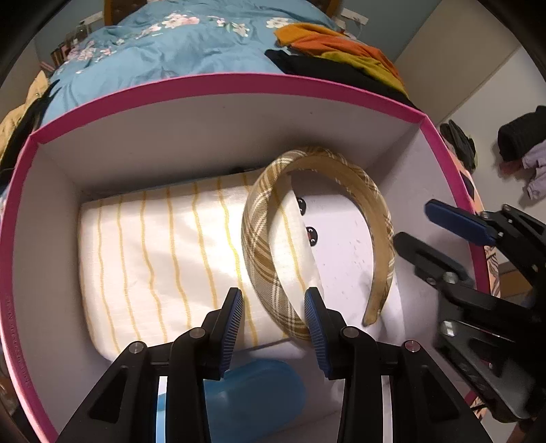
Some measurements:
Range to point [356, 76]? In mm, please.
It's roughly 433 mm from the lens.
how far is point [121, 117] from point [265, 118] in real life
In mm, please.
About 89 mm apart.
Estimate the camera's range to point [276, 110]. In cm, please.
The camera is 11.2 cm from point [276, 110].
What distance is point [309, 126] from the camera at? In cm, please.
13.1 cm, roughly.
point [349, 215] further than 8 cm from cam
yep
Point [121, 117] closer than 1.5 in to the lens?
nope
